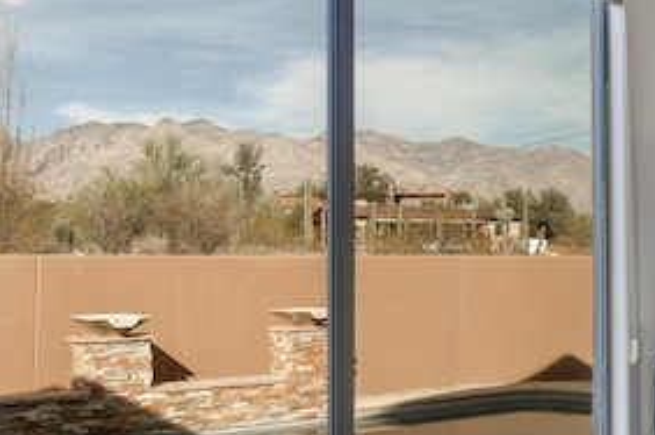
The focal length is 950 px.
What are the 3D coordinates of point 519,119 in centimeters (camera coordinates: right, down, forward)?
(74, -38, 367)

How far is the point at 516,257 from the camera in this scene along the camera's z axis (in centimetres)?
366

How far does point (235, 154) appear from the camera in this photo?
2.56m

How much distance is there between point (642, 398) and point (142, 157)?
2552mm

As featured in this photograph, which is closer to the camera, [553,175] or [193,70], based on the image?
[193,70]

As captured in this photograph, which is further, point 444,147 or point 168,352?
point 444,147

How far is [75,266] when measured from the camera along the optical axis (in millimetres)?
2178

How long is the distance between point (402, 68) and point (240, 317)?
40.2 inches

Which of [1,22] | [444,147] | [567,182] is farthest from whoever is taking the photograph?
[567,182]

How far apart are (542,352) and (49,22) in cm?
245

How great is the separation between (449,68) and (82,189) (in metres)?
1.57

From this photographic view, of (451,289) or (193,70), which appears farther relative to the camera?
(451,289)

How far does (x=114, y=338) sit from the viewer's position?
229 centimetres

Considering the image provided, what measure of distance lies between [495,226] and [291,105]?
3.98ft

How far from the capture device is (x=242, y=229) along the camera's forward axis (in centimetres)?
259

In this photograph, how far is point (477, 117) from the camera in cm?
347

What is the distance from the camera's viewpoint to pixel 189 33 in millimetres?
2438

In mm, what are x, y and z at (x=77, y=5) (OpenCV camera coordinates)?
(-566, -479, 2163)

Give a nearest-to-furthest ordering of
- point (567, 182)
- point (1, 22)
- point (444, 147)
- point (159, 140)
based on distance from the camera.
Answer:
1. point (1, 22)
2. point (159, 140)
3. point (444, 147)
4. point (567, 182)

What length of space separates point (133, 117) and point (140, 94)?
0.21ft

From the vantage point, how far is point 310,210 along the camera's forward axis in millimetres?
2684

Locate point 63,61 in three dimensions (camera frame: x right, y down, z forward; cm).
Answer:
(-59, -35, 214)

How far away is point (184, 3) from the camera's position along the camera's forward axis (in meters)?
2.43
